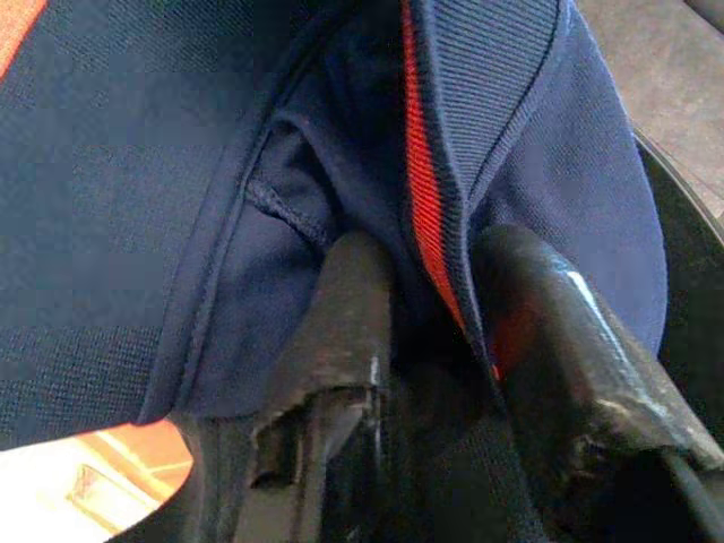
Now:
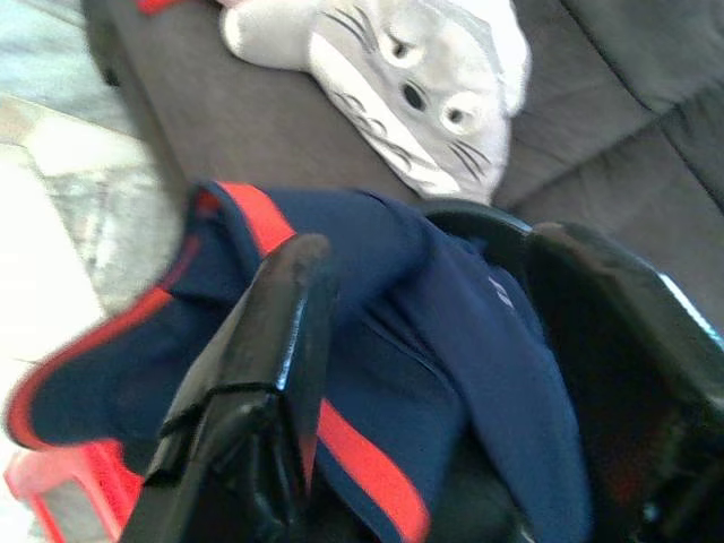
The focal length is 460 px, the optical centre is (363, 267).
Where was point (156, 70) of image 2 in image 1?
out of view
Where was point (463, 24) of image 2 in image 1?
out of view
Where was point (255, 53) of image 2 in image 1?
out of view
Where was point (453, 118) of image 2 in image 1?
out of view
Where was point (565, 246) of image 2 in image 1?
on the gripper
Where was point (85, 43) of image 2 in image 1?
out of view
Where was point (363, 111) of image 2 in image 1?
out of view
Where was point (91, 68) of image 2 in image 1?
out of view
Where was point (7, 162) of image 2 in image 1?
out of view
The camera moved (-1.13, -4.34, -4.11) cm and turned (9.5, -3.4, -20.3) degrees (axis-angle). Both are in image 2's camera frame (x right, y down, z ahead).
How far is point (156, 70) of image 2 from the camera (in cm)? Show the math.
Match in image 1: out of view, so can't triangulate
Depth ≈ 76.2 cm
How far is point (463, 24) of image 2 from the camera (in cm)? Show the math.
Match in image 1: out of view, so can't triangulate
Depth ≈ 64.9 cm
